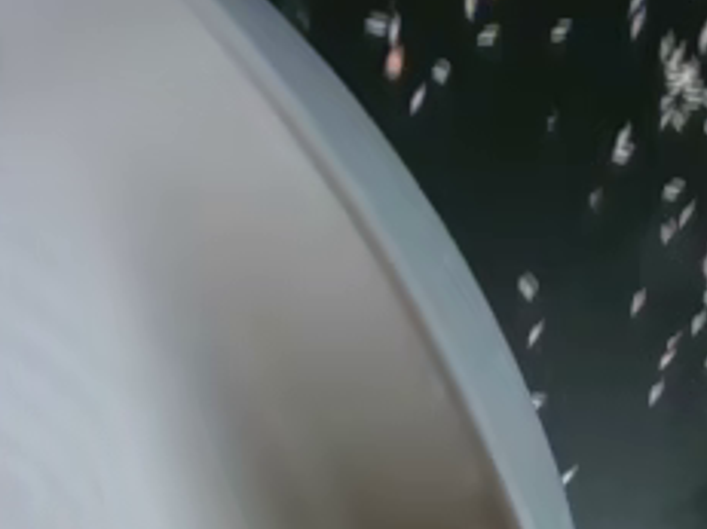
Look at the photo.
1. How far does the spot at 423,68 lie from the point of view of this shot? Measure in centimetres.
Around 33.4 cm.
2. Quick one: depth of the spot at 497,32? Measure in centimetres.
Roughly 34.6 cm.
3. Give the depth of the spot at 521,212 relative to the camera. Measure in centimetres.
Estimated at 34.5 cm.
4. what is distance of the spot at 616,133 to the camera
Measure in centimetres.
I'd estimate 36.5 cm.
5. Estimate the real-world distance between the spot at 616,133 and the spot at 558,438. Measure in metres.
Around 0.116 m, point to point.
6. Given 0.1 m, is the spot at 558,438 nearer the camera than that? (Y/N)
N.
